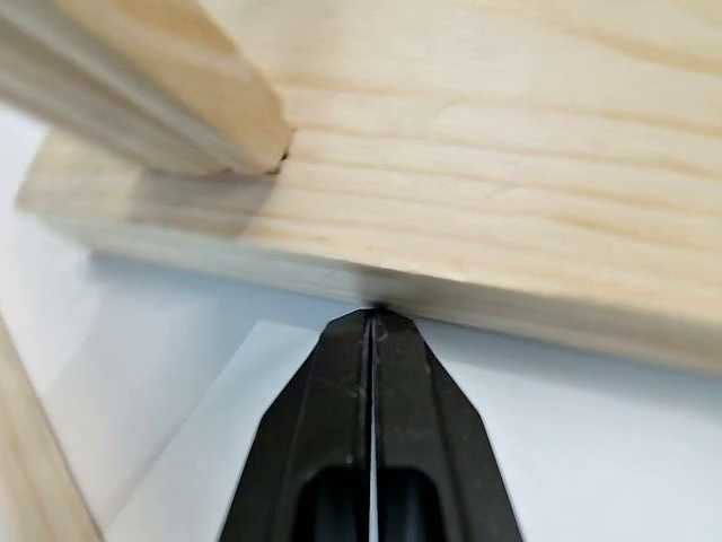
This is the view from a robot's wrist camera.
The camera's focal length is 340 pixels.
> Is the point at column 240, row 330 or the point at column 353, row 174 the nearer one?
the point at column 353, row 174
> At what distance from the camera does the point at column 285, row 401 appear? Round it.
about 6 centimetres
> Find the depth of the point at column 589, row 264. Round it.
about 6 centimetres
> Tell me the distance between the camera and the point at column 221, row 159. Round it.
about 8 centimetres
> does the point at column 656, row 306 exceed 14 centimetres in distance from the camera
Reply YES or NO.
NO
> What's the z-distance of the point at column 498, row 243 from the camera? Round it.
about 7 centimetres
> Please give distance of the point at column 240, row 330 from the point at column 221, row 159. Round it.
about 5 centimetres
